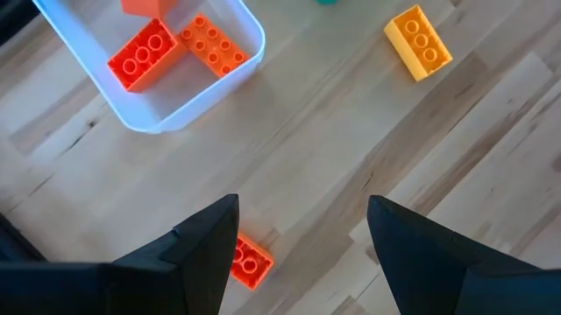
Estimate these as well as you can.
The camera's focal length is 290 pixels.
Question: Based on the wrist camera, what up or down move of the end effector aligns it with the orange-red block at x=252, y=262? I need it in millimetres.
Answer: down by 117 mm

Question: in gripper-cam coordinates, is the yellow-orange block at x=420, y=40 an up move or a down move?
Answer: up

Question: how far till the fingertips are even with the orange-red block at x=252, y=262
I need it in millimetres.
Answer: 111 mm

Question: How far is the orange-red block at x=252, y=262 displaced sideways from the gripper fingers? I need it in millimetres.
Answer: left by 38 mm

Question: The yellow-orange block at x=420, y=40 right of the gripper? Write 1 for yes and 0 for no.
Answer: 1

Question: What's the forward offset of the yellow-orange block at x=420, y=40 from the fingertips along the tool axis? I need it in millimetres.
Answer: 203 mm

